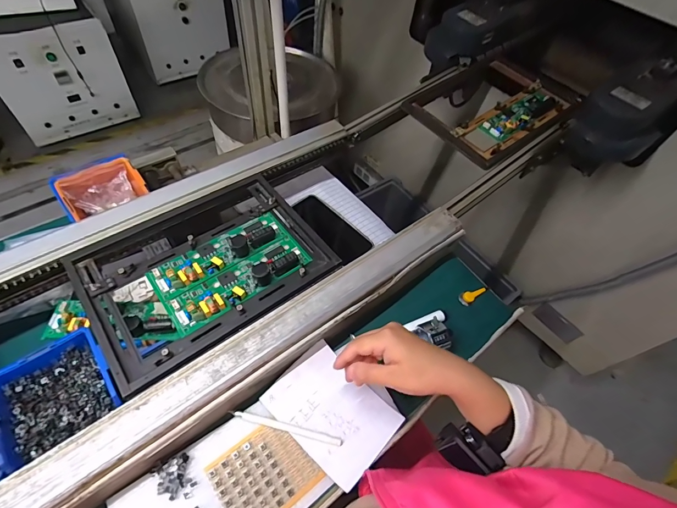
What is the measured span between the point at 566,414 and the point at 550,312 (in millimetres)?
578

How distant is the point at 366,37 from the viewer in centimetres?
126.8

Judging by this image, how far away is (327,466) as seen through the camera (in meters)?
0.386

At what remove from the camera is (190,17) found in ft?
7.067

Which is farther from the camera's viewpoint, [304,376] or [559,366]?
[559,366]

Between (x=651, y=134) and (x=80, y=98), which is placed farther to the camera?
(x=80, y=98)

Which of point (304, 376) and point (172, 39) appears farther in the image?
point (172, 39)

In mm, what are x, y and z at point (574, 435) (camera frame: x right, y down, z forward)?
(235, 181, 350)

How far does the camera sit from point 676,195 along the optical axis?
2.735 feet

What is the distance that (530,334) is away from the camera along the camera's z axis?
129.3cm

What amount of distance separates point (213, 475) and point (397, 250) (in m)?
0.349

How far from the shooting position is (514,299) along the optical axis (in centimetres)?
119.4

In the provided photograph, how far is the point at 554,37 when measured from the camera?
37.86 inches

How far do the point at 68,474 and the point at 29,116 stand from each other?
2001mm

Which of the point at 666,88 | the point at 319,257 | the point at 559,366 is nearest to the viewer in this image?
the point at 319,257

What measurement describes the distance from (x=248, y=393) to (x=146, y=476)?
5.05 inches

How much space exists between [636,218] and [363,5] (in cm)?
106.0

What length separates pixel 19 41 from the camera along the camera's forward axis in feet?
4.861

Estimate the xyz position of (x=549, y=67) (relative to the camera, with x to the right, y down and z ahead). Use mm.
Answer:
(640, -565, 1077)

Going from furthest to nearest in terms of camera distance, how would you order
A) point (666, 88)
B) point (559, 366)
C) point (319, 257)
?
point (559, 366) → point (666, 88) → point (319, 257)

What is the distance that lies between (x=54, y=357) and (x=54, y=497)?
0.672ft

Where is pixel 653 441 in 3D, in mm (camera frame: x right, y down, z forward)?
(1174, 698, 1310)

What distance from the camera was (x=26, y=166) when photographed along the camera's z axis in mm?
1703
